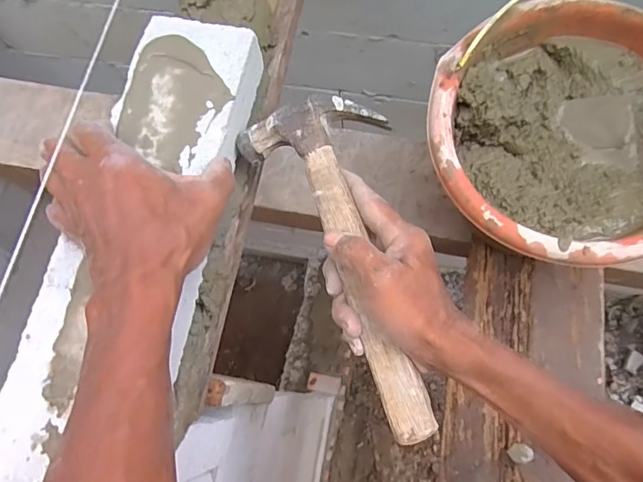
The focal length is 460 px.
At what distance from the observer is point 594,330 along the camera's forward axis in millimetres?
544

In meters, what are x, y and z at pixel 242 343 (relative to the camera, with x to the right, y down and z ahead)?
(-0.423, 0.550, 2.521)

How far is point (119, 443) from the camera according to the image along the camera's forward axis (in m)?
0.229

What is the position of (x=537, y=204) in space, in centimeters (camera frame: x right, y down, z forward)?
(21.8, -3.7, 45.6)

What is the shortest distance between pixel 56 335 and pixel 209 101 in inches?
8.47

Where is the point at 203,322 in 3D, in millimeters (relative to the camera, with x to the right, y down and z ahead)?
(-101, 70, 405)

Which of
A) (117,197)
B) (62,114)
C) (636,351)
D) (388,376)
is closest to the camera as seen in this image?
(117,197)

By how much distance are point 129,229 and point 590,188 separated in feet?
1.390

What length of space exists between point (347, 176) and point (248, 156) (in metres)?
0.091

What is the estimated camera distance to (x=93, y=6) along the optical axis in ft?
3.397

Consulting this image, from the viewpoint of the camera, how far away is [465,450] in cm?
52.2

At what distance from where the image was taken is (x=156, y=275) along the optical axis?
0.924ft

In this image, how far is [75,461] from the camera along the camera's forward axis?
0.230 m

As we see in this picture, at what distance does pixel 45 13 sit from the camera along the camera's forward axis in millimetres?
1093

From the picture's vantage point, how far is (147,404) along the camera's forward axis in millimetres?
247

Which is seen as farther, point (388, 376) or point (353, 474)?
point (353, 474)

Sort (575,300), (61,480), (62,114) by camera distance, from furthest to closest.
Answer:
(62,114), (575,300), (61,480)

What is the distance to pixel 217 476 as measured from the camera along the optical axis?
1.715 ft

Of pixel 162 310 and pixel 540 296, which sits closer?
pixel 162 310

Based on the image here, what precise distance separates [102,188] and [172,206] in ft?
0.148

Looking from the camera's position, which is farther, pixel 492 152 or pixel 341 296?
pixel 492 152

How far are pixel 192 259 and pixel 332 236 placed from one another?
11.0 centimetres

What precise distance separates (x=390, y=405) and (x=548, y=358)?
0.926 feet
